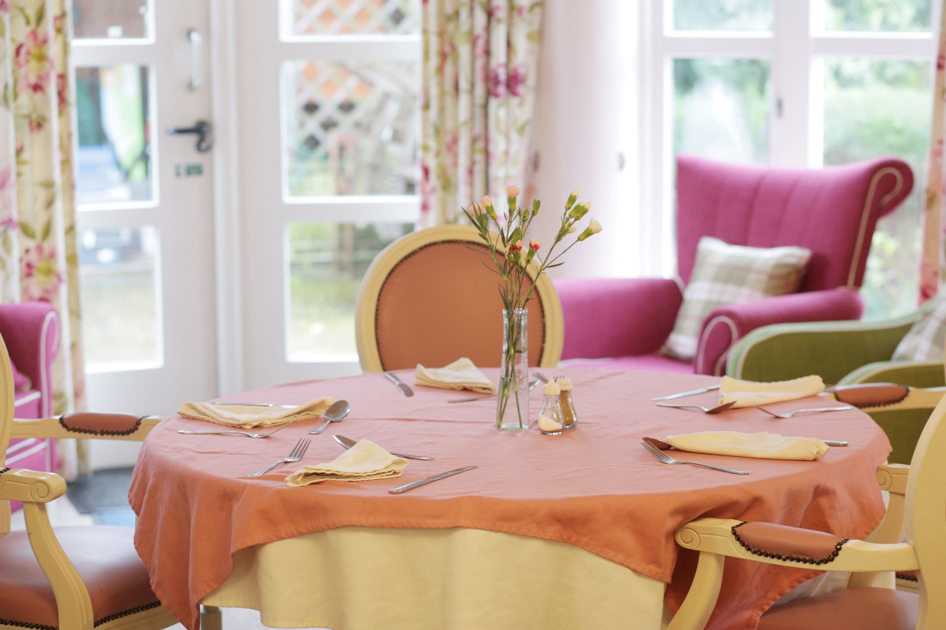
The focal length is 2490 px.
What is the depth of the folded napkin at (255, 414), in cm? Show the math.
Edge pixels: (177, 412), (329, 406)
Actual size parallel to the image plane ≈ 25.1 cm
Size in the image = √((329 − 177)² + (412 − 406)²) = 152 px
Distance = focal length × actual size ÷ size in the image = 2490 × 25.1 ÷ 152 = 411.2 cm
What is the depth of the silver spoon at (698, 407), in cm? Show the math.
Edge pixels: (656, 405), (734, 403)
Actual size parallel to the image plane ≈ 12.9 cm
Size in the image = √((734 − 656)² + (405 − 403)²) = 78 px
Distance = focal length × actual size ÷ size in the image = 2490 × 12.9 ÷ 78 = 411.8 cm
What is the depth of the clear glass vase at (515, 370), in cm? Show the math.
Edge pixels: (514, 308), (513, 431)
Actual size parallel to the image plane ≈ 19.7 cm
Size in the image = √((514 − 513)² + (431 − 308)²) = 123 px
Distance = focal length × actual size ÷ size in the image = 2490 × 19.7 ÷ 123 = 398.8 cm
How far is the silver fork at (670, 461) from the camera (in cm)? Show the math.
Edge pixels: (642, 439), (745, 474)
Actual size parallel to the image plane ≈ 16.7 cm
Size in the image = √((745 − 642)² + (474 − 439)²) = 109 px
Distance = focal length × actual size ÷ size in the image = 2490 × 16.7 ÷ 109 = 381.5 cm
